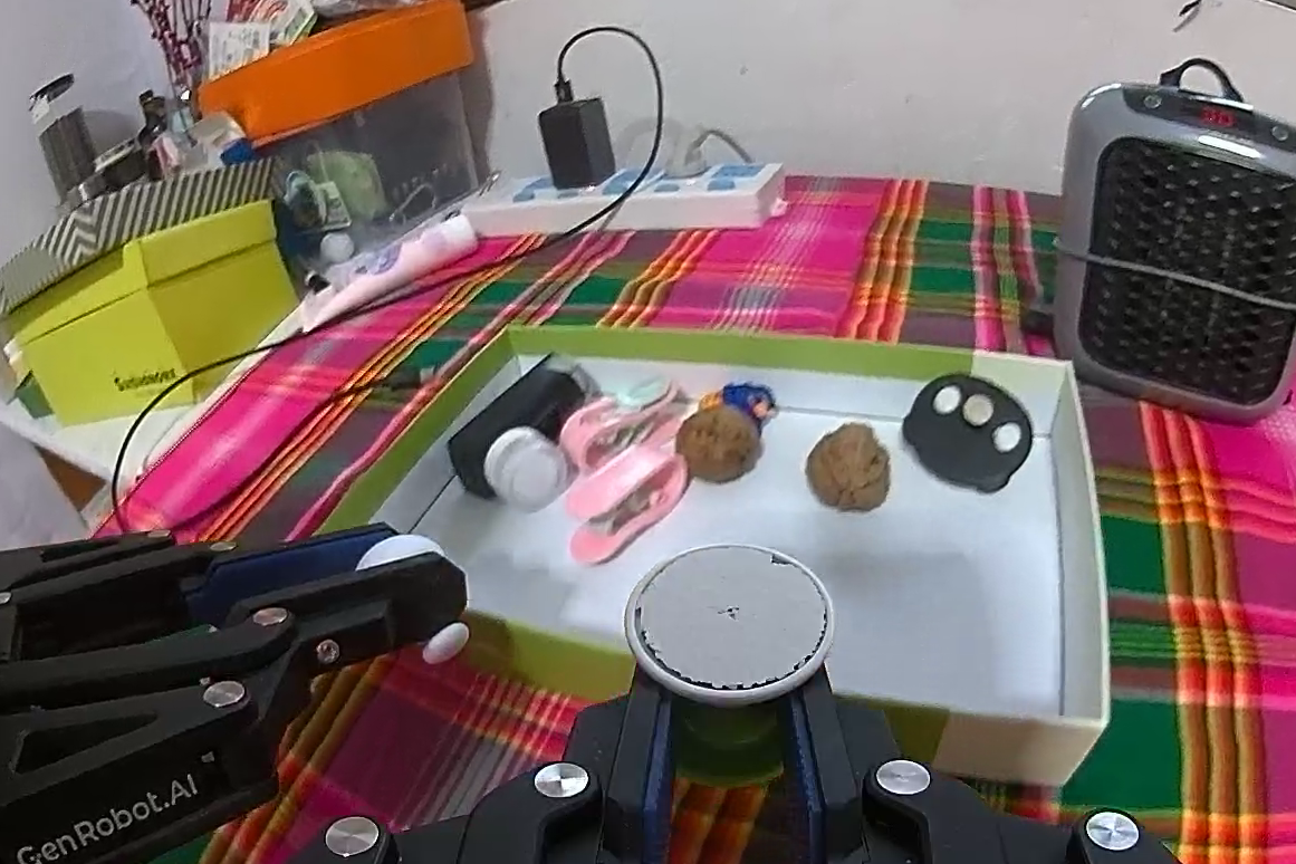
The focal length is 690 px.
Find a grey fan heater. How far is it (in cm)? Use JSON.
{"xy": [1200, 207], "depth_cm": 19.3}
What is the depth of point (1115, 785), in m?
0.146
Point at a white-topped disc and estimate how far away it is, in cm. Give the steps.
Position in the image: (728, 624)
Endpoints: (625, 625), (834, 625)
Span in pixels = 834 - 625 = 209 px
Real span: about 3.3 cm
Distance from the camera = focal length * real span / span in pixels = 690 * 3.3 / 209 = 10.9 cm
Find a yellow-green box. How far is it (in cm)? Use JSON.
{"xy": [195, 291], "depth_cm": 37.1}
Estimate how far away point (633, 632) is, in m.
0.105
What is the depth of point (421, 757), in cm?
17.9
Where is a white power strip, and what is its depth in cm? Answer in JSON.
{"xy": [735, 197], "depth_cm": 42.8}
